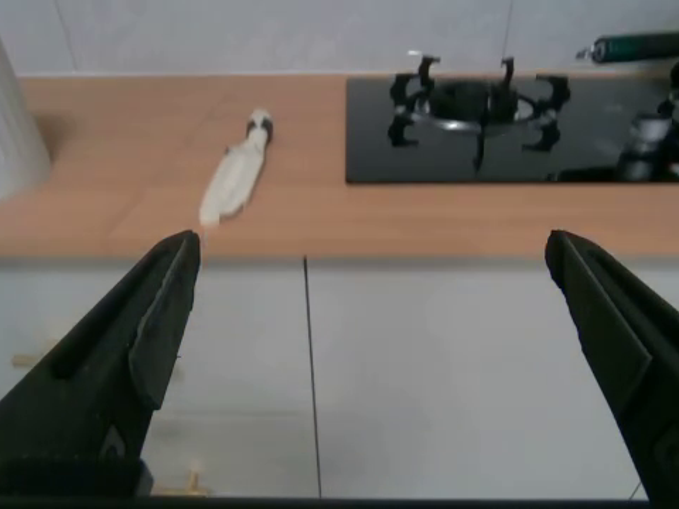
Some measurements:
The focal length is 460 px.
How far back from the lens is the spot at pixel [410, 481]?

0.669 metres

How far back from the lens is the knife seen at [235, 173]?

0.423 metres

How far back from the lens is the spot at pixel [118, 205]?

0.415 metres

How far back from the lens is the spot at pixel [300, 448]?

0.610 metres

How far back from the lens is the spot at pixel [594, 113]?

0.574 metres

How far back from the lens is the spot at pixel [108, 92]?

0.671 metres

